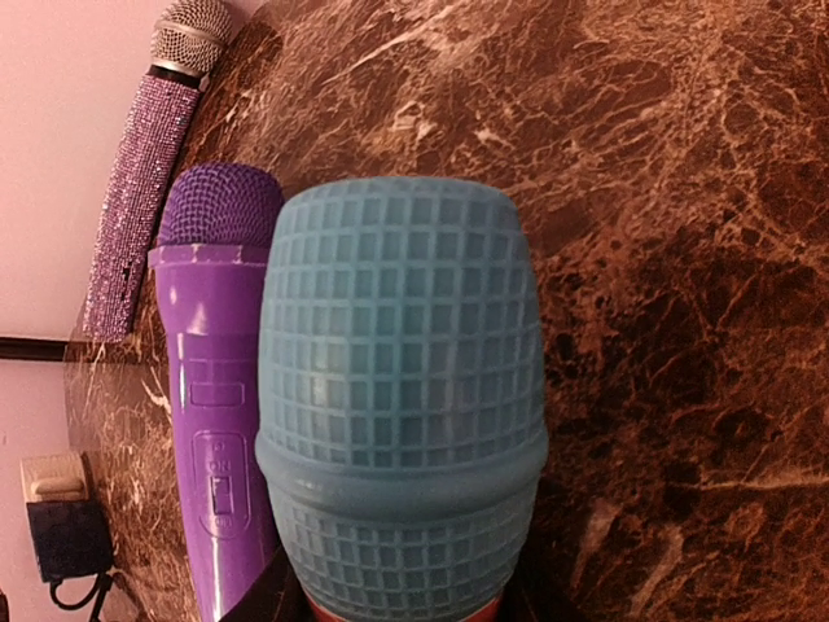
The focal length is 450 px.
Quick one: lateral offset from the jaws to the microphone at x=209, y=262?
[1] 5.6 cm right
[2] 5.6 cm left
Answer: 2
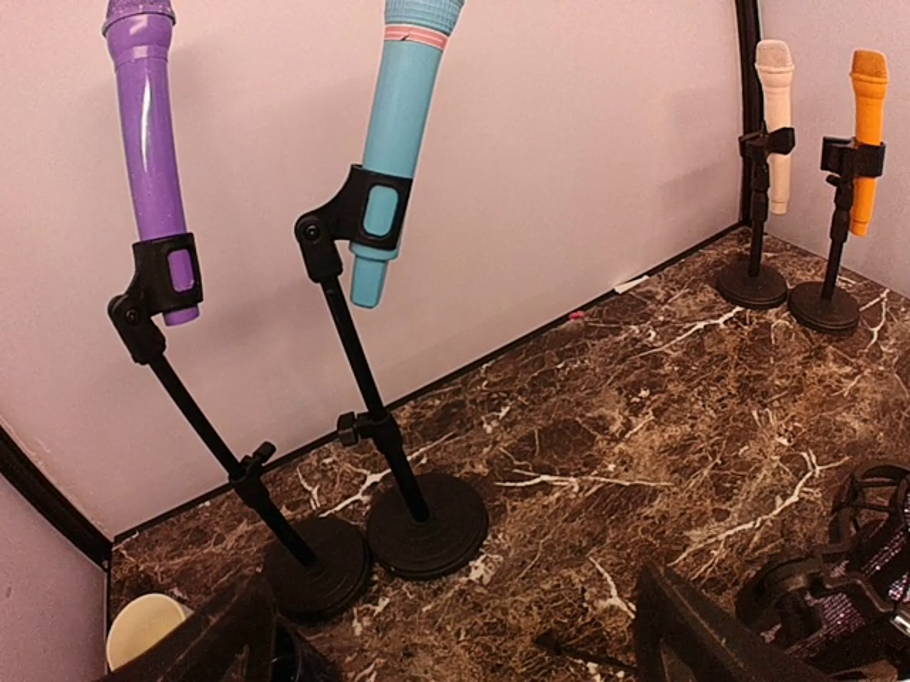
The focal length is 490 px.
Quick one: lateral offset from the jaws to the purple glitter-covered microphone?
[1] 19.0 cm left
[2] 19.0 cm right
Answer: 1
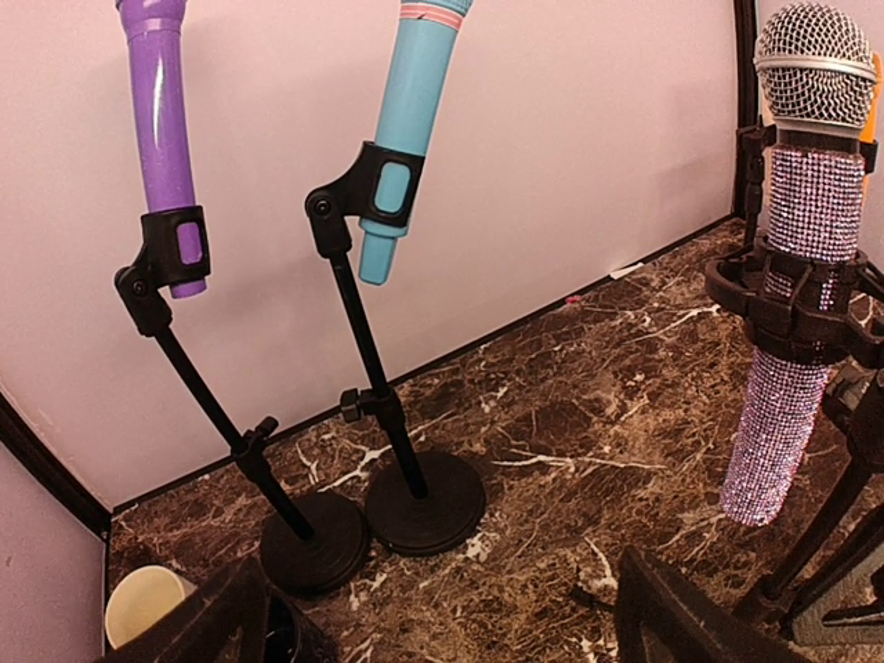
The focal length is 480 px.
Quick one: lateral offset from the jaws to the glittery microphone at x=823, y=176?
[1] 13.9 cm right
[2] 13.9 cm left
Answer: 1
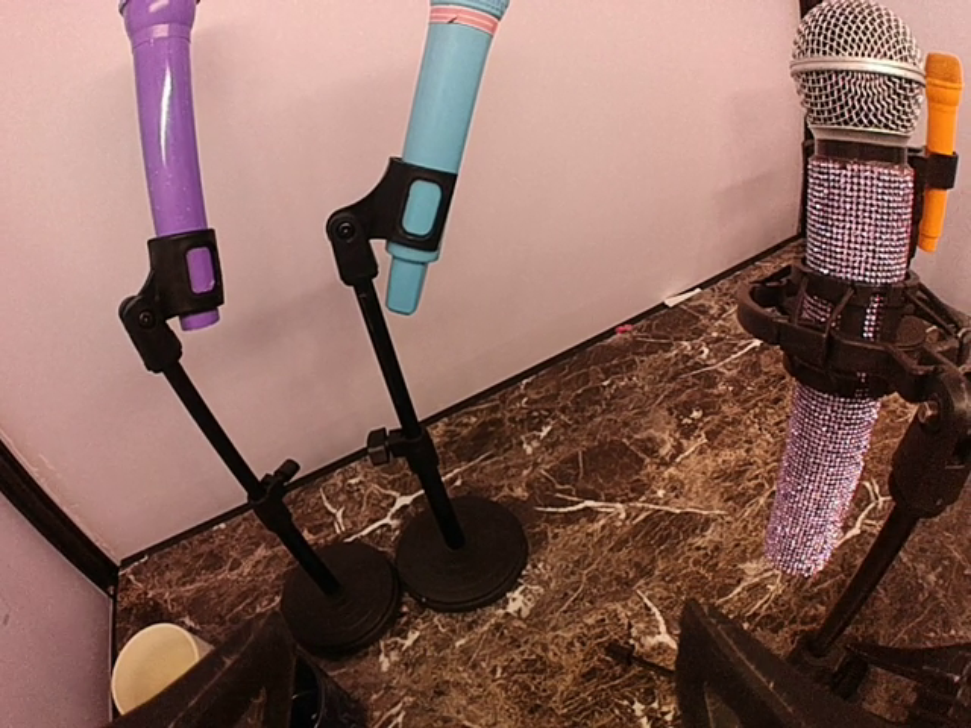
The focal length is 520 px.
Quick one: lateral offset from the jaws to the glittery microphone at x=857, y=75?
[1] 11.5 cm right
[2] 11.5 cm left
Answer: 1
